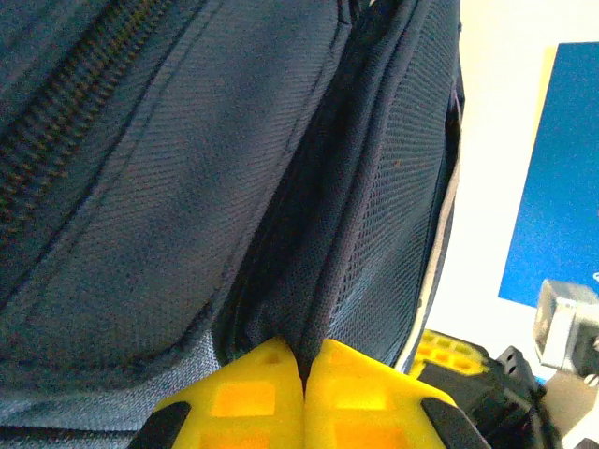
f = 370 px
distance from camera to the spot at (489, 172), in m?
0.619 m
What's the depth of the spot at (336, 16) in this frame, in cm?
11.1 cm
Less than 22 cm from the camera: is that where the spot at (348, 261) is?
yes
